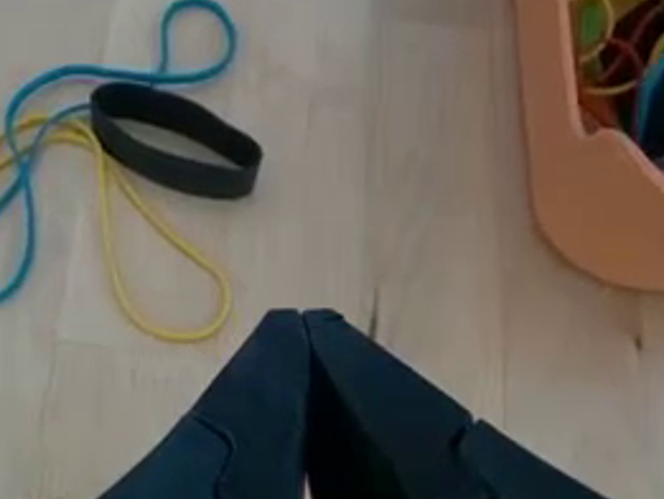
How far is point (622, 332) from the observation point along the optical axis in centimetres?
28.7

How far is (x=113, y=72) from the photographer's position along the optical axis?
273 mm

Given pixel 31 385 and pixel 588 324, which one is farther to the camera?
pixel 588 324

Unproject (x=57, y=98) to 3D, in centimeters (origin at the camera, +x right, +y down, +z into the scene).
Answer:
(-9.4, -5.1, 26.8)

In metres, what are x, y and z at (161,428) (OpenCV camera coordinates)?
(-0.051, 0.053, 0.242)

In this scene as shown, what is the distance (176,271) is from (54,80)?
0.080m

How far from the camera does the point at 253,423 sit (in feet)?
0.239

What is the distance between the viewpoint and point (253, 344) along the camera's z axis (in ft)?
0.306

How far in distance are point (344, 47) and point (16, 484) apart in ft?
0.605

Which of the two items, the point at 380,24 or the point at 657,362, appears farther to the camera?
the point at 380,24

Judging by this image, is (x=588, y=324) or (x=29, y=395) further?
(x=588, y=324)

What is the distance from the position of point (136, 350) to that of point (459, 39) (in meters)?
0.165

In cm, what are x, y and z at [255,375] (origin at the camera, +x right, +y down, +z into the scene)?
(-0.8, 1.3, 8.4)

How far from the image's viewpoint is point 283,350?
0.300ft

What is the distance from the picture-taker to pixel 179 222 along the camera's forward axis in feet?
0.865

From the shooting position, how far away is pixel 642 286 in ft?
0.912

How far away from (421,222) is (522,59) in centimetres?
7.0

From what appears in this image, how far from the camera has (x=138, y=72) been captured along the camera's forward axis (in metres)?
0.275

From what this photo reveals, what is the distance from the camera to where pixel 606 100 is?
0.305m

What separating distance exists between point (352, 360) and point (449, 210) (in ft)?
0.665

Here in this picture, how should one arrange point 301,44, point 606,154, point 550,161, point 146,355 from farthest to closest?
1. point 301,44
2. point 550,161
3. point 146,355
4. point 606,154

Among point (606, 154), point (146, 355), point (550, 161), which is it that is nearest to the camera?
point (606, 154)

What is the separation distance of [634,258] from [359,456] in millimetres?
197
